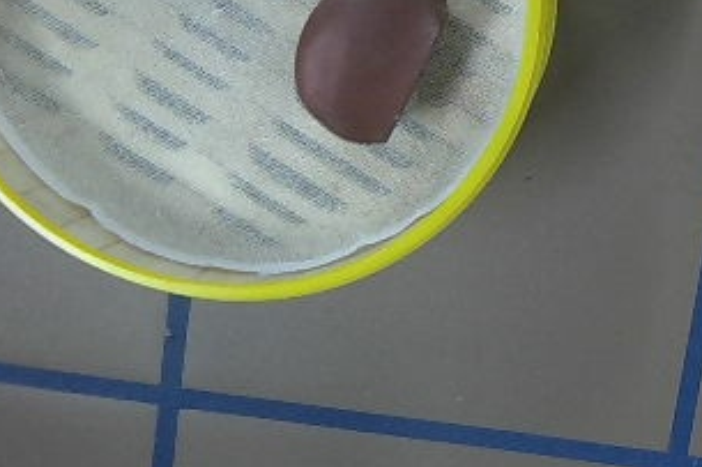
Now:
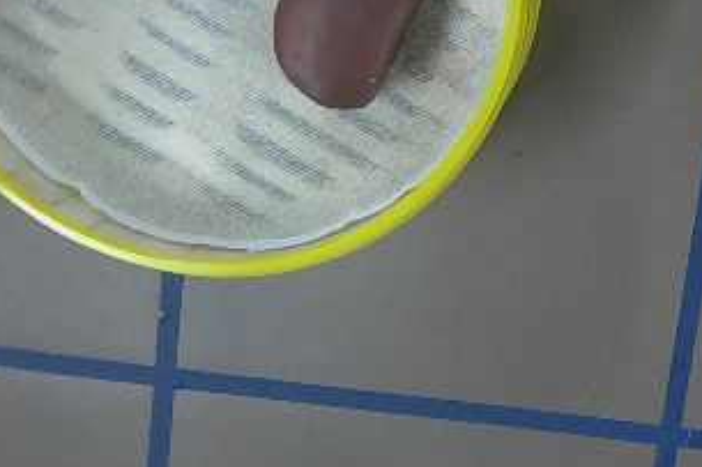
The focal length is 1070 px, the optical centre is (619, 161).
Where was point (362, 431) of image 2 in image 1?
[367, 453]
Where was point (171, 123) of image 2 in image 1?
[184, 144]
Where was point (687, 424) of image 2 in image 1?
[693, 452]
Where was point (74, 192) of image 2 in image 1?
[86, 212]
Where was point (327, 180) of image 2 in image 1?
[340, 204]
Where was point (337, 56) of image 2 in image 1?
[358, 89]
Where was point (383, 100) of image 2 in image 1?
[400, 128]
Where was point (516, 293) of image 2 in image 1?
[524, 317]
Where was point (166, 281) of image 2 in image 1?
[173, 302]
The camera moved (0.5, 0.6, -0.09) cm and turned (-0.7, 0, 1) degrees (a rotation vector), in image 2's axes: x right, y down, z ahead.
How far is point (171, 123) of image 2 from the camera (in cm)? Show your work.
Same point in image 1: (184, 144)
Lens distortion: small
Corrected for the turn = (184, 144) rotated by (0.7, 0, -1) degrees = (184, 139)
Disparity in y = 139 - 123 = 16 px
Pixels from centre = 139 - 161 = -22 px
Depth = (focal length × move down - pixels from centre × move ahead) / disparity = (1070 × 0.6 - (-22) × (-0.09)) / 16 = (642 - 1.98) / 16 = 640.02 / 16 = 40.0 cm
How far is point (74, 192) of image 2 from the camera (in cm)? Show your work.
Same point in image 1: (86, 212)
Lens distortion: small
Corrected for the turn = (86, 212) rotated by (0.7, 0, -1) degrees = (87, 208)
Disparity in y = 208 - 192 = 16 px
Pixels from centre = 208 - 161 = 47 px
Depth = (focal length × move down - pixels from centre × move ahead) / disparity = (1070 × 0.6 - 47 × (-0.09)) / 16 = (642 - (-4.23)) / 16 = 646.23 / 16 = 40.4 cm
